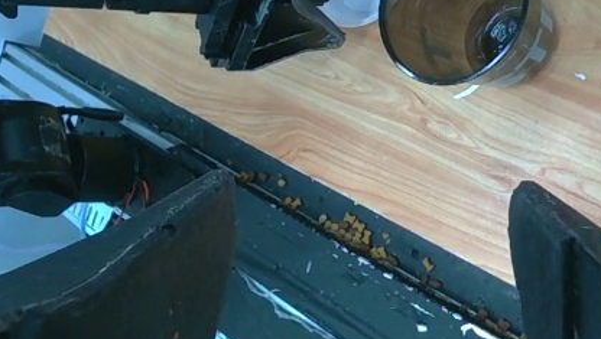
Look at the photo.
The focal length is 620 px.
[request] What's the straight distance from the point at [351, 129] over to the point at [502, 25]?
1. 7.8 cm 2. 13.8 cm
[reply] 2
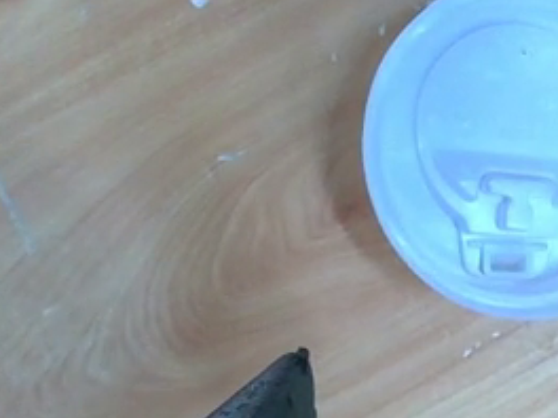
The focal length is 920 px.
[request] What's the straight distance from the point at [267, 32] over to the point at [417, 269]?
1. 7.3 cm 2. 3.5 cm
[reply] 1
